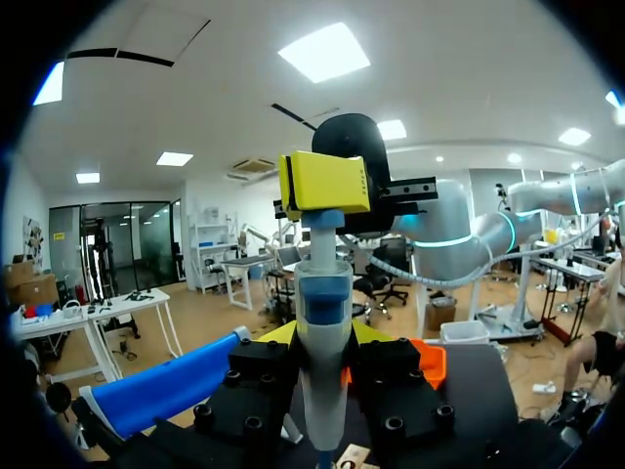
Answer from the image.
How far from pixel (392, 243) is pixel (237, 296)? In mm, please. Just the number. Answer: 2977
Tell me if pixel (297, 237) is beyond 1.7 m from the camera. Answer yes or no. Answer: yes
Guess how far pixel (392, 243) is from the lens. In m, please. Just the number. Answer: 3.264
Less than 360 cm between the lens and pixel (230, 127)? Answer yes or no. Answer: yes
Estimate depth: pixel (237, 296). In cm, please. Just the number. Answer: 367.9
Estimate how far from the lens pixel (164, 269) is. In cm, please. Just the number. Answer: 448.0
